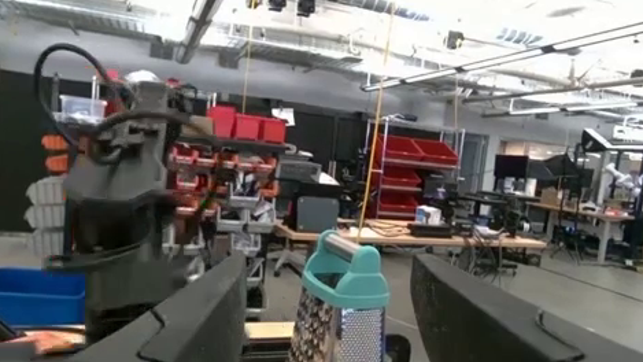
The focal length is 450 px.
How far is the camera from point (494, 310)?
0.075 meters

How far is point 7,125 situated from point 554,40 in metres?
5.686

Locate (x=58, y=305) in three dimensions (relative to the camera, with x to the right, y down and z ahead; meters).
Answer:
(-1.195, 0.562, 1.878)

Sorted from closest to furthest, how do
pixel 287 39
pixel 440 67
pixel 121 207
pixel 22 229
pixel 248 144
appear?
pixel 121 207, pixel 248 144, pixel 22 229, pixel 287 39, pixel 440 67

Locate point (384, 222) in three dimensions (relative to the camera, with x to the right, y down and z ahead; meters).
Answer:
(0.407, 0.278, 2.947)

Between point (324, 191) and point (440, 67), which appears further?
point (440, 67)

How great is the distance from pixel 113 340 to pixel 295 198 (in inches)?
92.99

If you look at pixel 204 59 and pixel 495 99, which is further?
pixel 495 99

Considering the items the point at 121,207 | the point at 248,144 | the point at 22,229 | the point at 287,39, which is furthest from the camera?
the point at 287,39

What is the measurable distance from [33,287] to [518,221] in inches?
115.26

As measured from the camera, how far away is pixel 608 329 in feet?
12.153

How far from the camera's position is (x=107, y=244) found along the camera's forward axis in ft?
1.045

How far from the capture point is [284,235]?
2.341 m

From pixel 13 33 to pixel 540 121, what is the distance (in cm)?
667.0

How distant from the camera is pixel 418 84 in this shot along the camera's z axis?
5843mm

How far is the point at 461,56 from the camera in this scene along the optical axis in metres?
5.620

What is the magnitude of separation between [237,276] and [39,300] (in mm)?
2230

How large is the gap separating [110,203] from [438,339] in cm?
28.5

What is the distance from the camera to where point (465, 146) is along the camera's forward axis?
19.500 feet

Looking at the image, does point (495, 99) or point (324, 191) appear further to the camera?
point (495, 99)

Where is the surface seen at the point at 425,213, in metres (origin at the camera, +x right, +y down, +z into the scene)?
(0.683, 0.217, 2.990)

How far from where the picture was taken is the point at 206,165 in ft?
7.390

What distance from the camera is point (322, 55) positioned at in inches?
213.48
